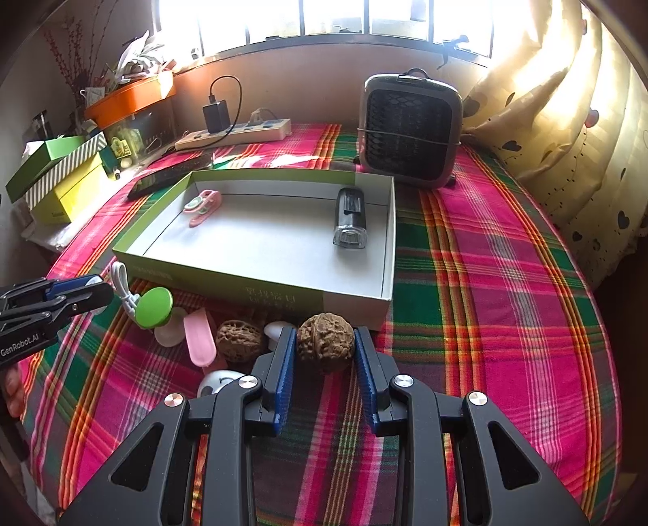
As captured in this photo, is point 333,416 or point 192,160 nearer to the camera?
point 333,416

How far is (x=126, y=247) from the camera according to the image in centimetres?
18.7

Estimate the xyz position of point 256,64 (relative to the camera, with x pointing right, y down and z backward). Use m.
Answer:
(-0.155, -0.489, -0.421)

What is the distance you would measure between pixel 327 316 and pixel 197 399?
0.070 m

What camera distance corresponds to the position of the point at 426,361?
141 mm

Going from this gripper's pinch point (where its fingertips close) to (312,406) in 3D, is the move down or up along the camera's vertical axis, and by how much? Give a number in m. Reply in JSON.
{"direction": "down", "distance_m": 0.041}

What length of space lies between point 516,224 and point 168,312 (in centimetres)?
36.1

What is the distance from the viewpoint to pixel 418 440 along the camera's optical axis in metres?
0.052

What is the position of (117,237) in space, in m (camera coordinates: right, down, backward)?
(-0.276, -0.045, -0.250)

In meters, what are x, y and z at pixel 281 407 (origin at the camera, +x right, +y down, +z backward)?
(-0.014, 0.045, -0.073)

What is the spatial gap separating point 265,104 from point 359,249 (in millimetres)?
511

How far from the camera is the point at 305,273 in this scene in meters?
0.192

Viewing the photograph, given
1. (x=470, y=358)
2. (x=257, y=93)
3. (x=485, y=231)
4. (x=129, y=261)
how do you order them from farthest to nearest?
(x=257, y=93)
(x=485, y=231)
(x=129, y=261)
(x=470, y=358)

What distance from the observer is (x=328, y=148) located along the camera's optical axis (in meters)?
0.371

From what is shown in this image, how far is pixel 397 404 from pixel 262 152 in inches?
15.91

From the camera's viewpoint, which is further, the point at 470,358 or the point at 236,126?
the point at 236,126

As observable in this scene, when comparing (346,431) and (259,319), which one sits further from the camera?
(259,319)

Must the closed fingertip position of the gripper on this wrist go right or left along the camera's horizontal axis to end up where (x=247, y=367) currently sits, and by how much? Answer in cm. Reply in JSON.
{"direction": "left", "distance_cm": 4.6}

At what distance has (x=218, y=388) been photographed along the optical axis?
11.3 centimetres

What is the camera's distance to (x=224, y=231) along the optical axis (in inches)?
9.10

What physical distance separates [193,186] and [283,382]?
0.936ft

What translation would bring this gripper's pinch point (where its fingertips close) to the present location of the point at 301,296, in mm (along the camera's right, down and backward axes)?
(-13, -22, -16)

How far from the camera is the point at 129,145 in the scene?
1.405 feet

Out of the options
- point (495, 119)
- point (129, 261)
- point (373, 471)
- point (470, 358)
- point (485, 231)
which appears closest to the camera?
point (373, 471)

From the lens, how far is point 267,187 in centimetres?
26.1

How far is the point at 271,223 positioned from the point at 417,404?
20.5 centimetres

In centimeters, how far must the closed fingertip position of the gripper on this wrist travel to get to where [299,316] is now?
3.8
